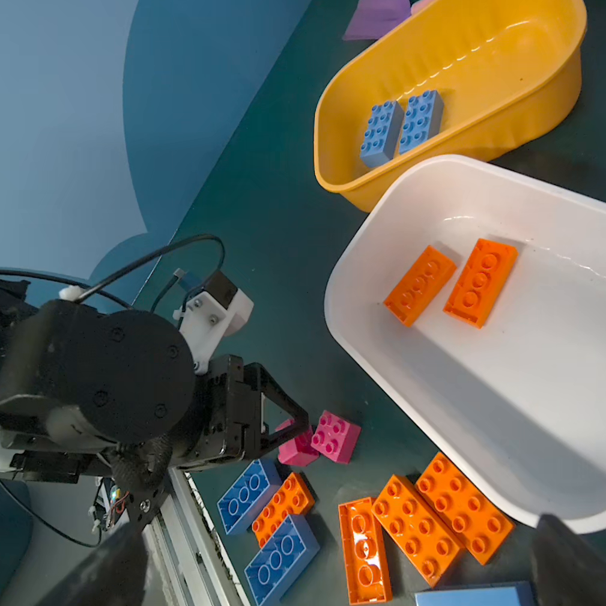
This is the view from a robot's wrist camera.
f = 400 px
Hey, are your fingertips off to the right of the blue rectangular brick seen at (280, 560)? Yes.
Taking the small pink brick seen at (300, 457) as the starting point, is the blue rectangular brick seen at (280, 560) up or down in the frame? Down.
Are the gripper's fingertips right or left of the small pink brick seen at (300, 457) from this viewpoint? Right.
